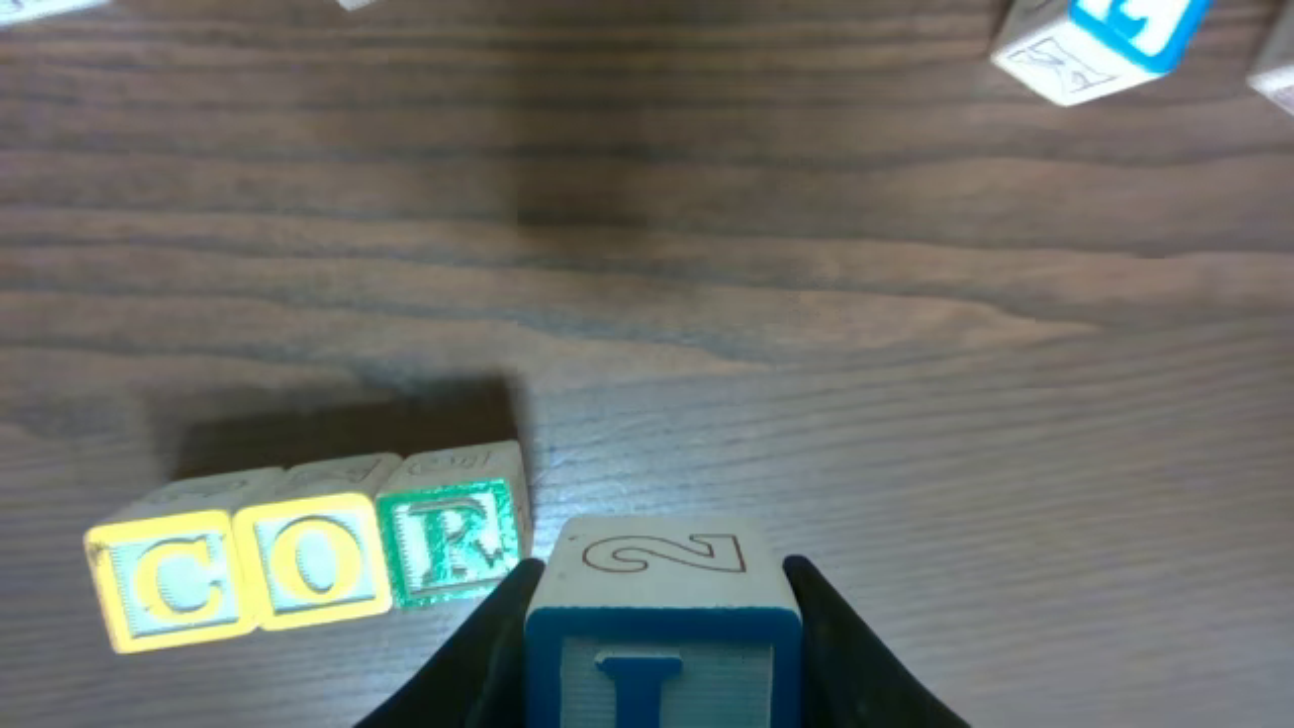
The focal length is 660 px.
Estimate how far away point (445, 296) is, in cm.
17.0
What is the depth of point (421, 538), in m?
0.148
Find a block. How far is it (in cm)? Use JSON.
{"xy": [662, 617], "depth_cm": 7.3}
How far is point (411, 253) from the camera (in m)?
0.167
